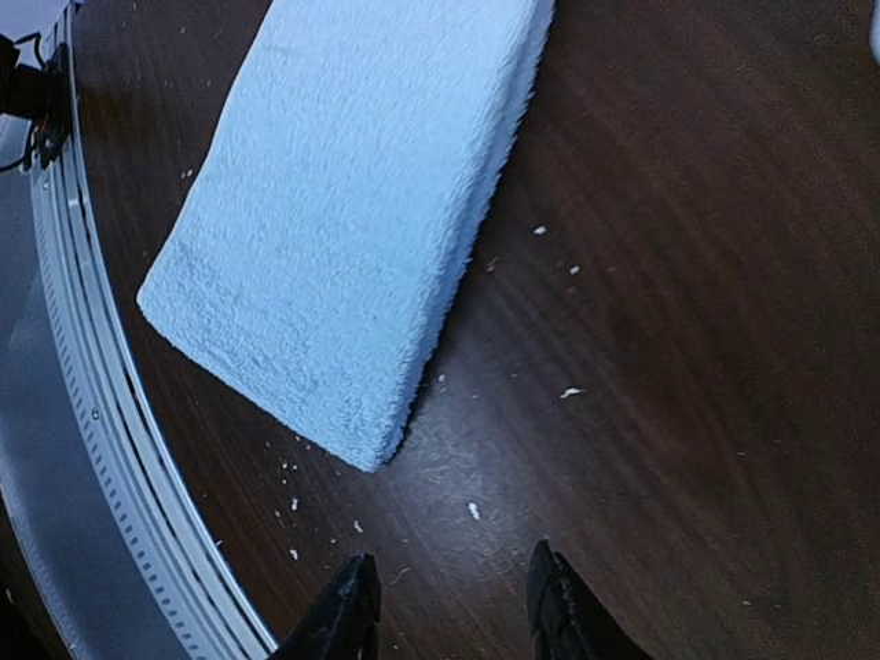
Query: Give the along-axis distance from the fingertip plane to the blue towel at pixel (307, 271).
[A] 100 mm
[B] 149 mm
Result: [B]
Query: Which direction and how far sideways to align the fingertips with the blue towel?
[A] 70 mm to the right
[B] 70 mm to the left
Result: [B]
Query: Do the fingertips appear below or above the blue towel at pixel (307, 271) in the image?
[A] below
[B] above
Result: [A]
